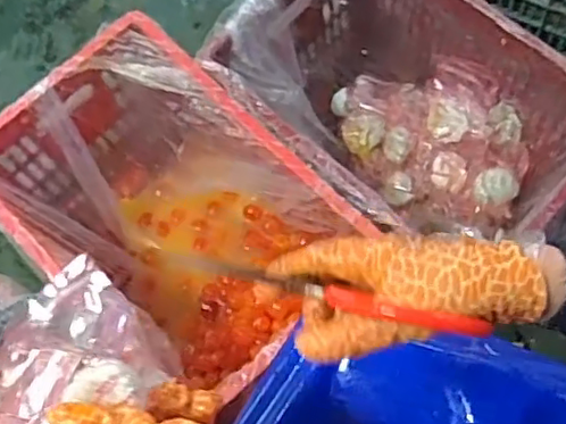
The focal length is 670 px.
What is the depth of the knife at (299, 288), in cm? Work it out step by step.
Opposite edges: (150, 250), (489, 334)
Real size across the line of sight ~ 21.1 cm
Apparent size = sqrt((489 - 150)**2 + (334 - 250)**2) = 349 px
Distance = focal length * real size / apparent size = 670 * 21.1 / 349 = 40.5 cm
